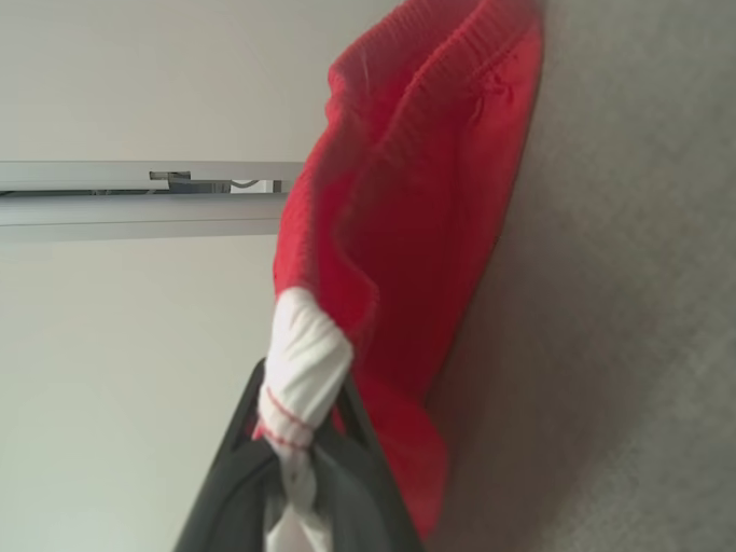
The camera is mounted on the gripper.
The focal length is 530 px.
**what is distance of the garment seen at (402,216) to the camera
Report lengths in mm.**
182 mm.

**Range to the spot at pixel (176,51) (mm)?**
394 mm.

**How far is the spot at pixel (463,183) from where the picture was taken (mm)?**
184 mm.

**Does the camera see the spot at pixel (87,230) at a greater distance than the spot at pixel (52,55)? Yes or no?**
Yes.

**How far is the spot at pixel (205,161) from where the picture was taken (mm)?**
454 mm.

